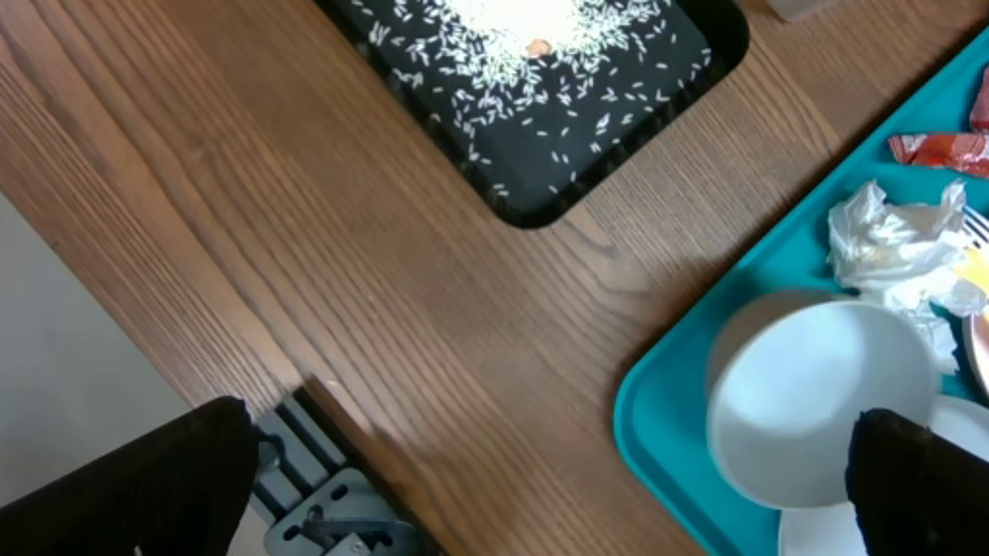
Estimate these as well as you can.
Operator: Starting from the centre of the picture, which direction leads away from the small red wrapper at <970, 153>, left or right?
Robot: left
Operator: If this image were rotated 180 degrees, which side of the small red wrapper at <970, 153> would the gripper be on, right or left?
Robot: right
